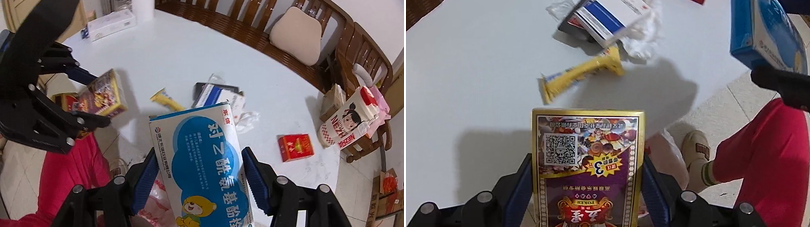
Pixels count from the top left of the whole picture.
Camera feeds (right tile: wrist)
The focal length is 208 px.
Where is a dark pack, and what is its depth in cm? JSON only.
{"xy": [575, 26], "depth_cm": 26.9}
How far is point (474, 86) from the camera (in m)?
0.284
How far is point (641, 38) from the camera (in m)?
0.256
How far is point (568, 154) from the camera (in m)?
0.103
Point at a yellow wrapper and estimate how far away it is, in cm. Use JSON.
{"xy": [580, 76], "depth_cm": 25.0}
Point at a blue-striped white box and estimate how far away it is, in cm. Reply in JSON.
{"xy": [610, 14], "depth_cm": 24.5}
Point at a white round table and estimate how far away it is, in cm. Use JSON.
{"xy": [480, 39], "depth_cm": 31.4}
